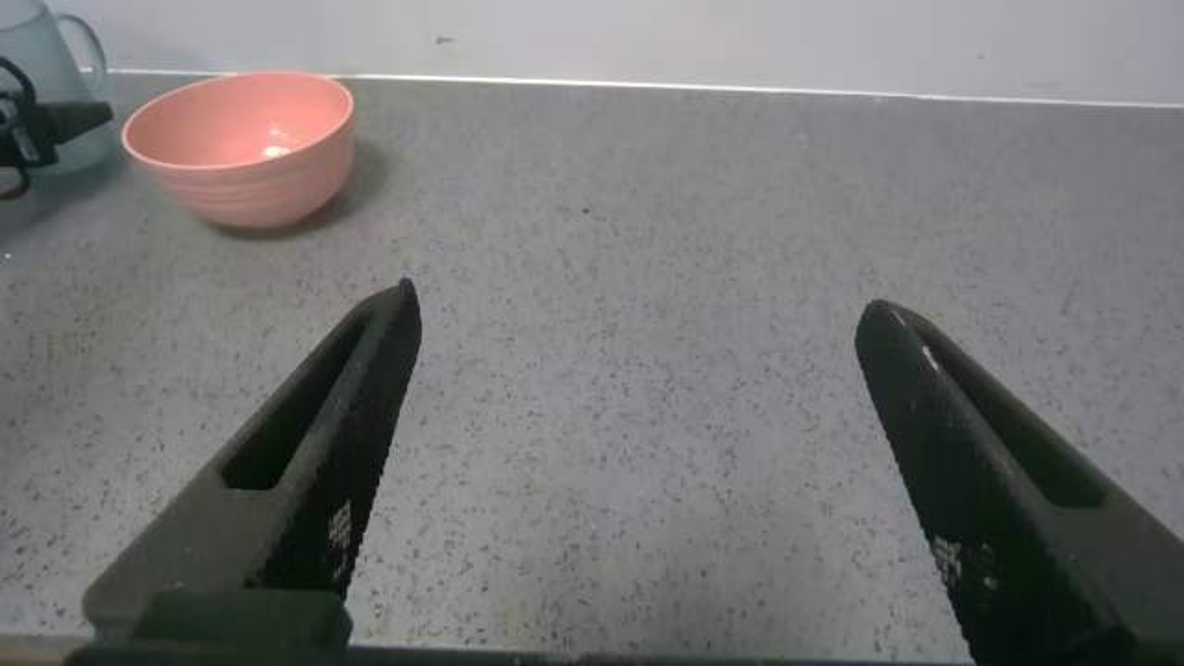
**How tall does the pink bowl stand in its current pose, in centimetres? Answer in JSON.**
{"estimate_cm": 7.2}

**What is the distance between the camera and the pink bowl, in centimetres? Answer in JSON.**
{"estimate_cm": 47.5}

